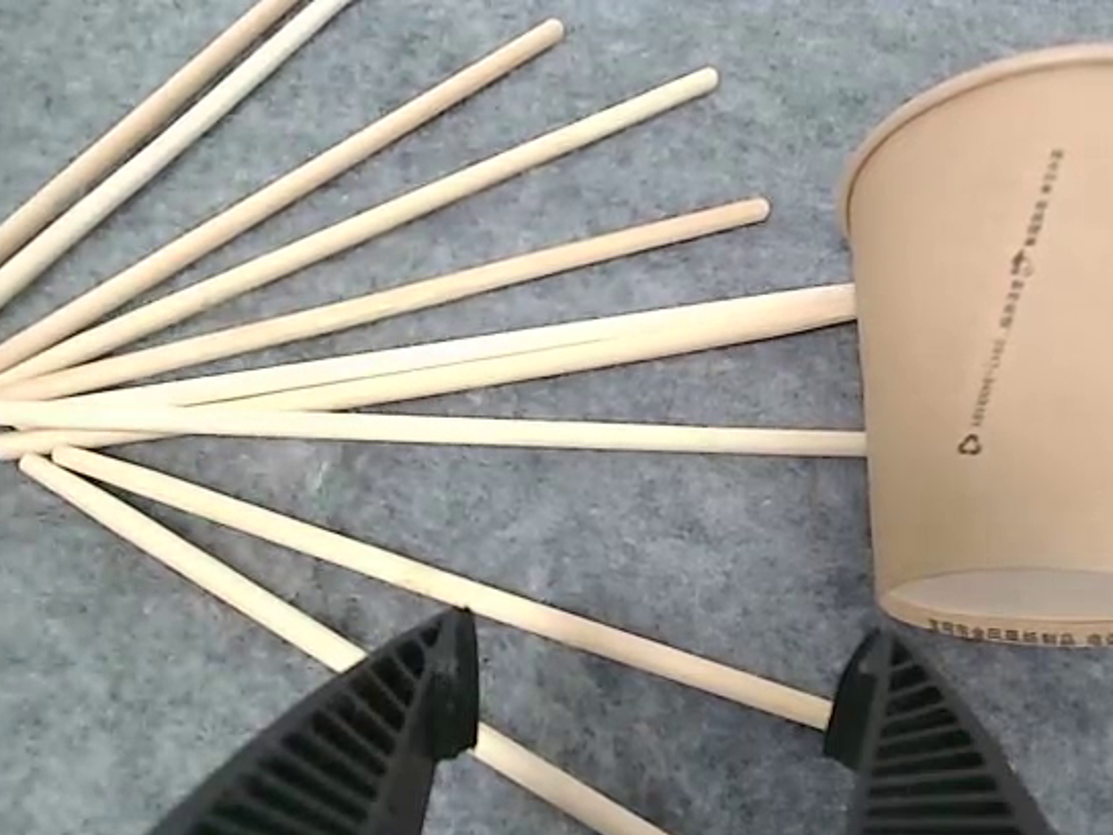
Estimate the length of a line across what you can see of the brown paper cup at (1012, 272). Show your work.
True size ≈ 9.3 cm
Edge pixels: (1012, 60), (1012, 641)
Size in the image = 641 − 60 = 581 px
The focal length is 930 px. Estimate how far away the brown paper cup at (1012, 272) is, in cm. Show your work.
Distance from the camera = focal length × true size ÷ size in the image = 930 × 9.3 ÷ 581 = 14.9 cm
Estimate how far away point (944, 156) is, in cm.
15.4
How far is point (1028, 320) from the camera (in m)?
0.139
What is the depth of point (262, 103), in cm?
23.3
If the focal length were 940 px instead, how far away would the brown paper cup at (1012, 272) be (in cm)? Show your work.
Distance from the camera = focal length × true size ÷ size in the image = 940 × 9.3 ÷ 581 = 15.0 cm
